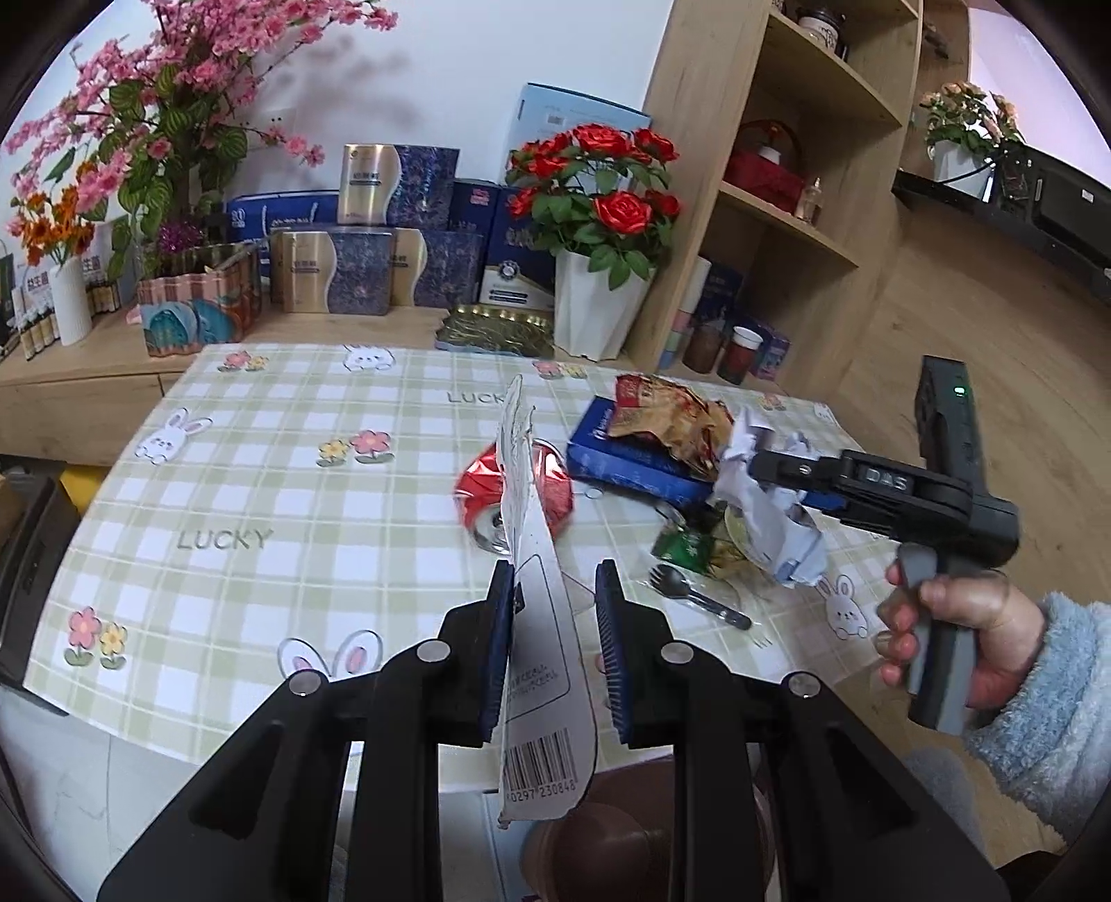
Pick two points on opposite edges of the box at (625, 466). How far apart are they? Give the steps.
Actual size ≈ 12.3 cm
Edges: (577, 426), (670, 503)
Apparent size = √((670 − 577)² + (503 − 426)²) = 121 px
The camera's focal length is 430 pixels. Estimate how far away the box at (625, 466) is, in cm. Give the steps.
Distance from the camera = focal length × actual size / apparent size = 430 × 12.3 / 121 = 43.7 cm
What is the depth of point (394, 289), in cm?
75.8
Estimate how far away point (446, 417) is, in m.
0.474
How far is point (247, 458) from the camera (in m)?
0.345
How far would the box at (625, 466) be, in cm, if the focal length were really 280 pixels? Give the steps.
Distance from the camera = focal length × actual size / apparent size = 280 × 12.3 / 121 = 28.5 cm
